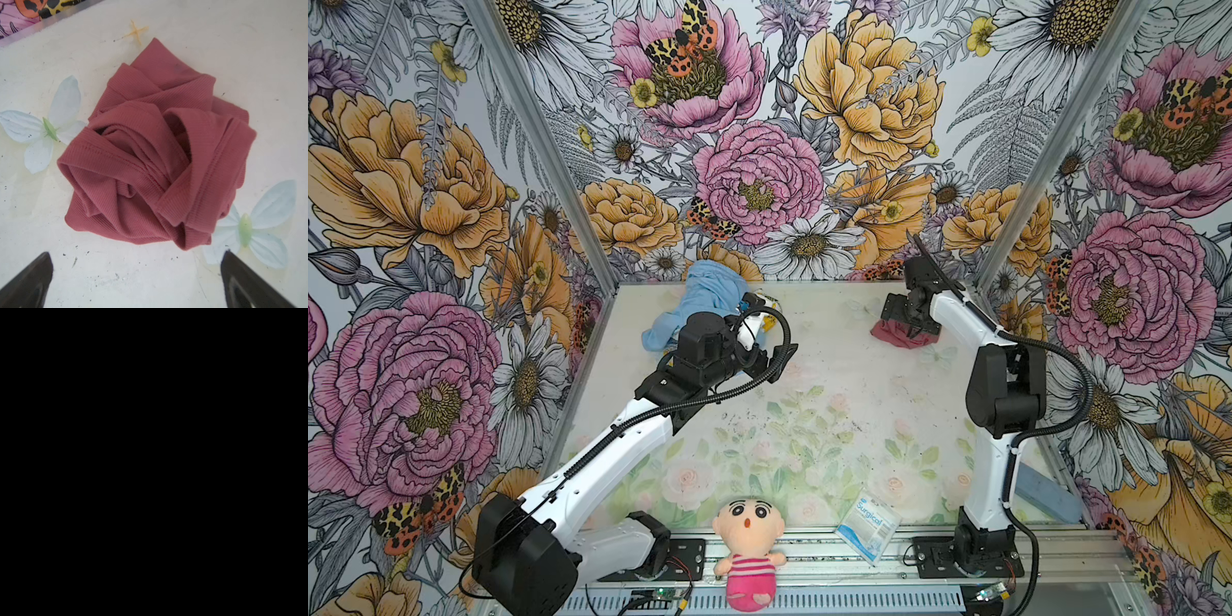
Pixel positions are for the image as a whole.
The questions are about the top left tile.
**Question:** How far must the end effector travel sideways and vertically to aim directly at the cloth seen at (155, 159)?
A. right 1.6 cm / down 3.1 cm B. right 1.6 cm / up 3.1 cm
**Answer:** B

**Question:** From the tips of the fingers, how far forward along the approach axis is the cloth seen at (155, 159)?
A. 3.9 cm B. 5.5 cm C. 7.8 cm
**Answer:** B

